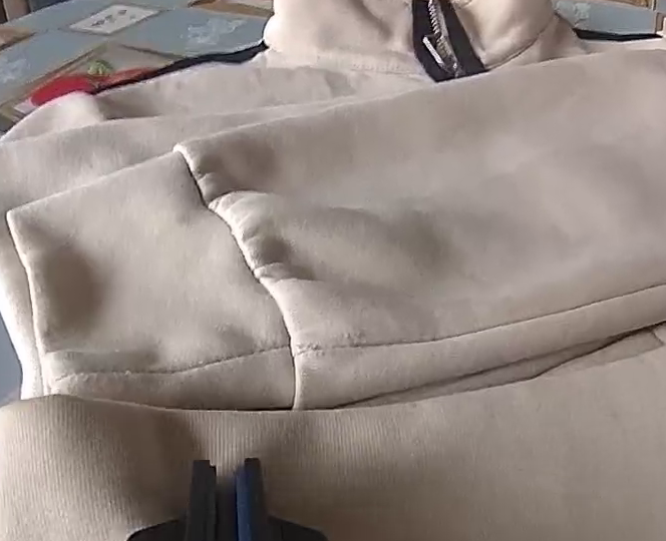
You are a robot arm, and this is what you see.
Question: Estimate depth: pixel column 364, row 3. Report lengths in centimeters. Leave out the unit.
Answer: 34.0

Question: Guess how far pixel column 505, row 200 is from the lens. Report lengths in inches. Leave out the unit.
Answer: 9.4

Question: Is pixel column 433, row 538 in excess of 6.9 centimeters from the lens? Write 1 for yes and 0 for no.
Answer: 1

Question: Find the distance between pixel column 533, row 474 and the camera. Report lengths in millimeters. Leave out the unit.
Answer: 140

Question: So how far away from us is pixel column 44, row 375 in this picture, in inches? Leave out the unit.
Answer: 5.6

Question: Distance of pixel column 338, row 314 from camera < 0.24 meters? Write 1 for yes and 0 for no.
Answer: 1

